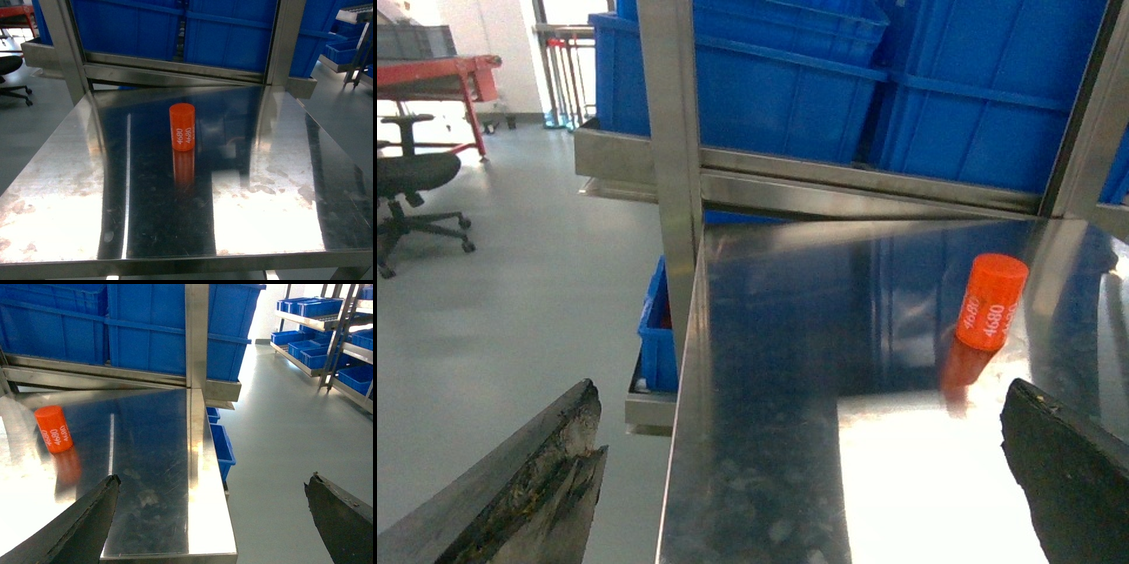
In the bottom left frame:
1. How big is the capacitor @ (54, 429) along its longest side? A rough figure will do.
9 cm
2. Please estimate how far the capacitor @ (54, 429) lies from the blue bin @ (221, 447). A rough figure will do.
92 cm
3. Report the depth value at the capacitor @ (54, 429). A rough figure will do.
44 cm
